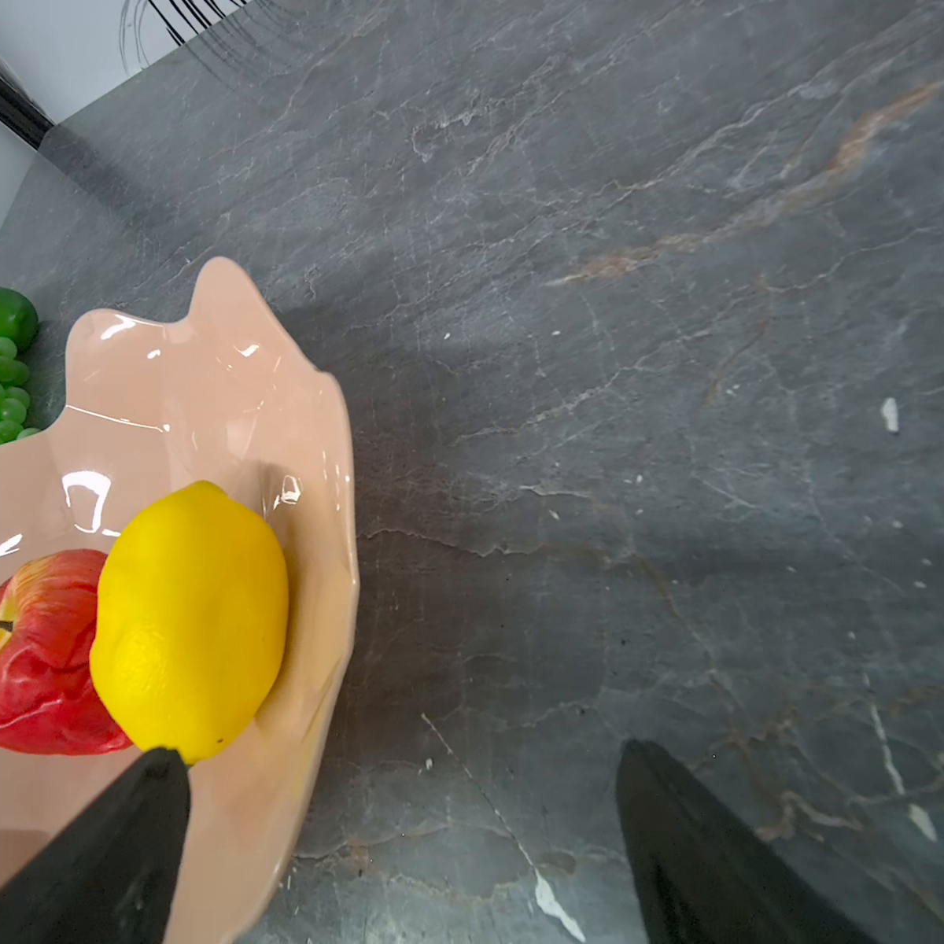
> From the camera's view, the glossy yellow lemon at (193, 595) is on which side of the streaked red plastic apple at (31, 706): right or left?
right
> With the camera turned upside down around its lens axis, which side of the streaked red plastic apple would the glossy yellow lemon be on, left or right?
left
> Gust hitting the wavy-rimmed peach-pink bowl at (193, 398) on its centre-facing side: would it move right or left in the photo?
left
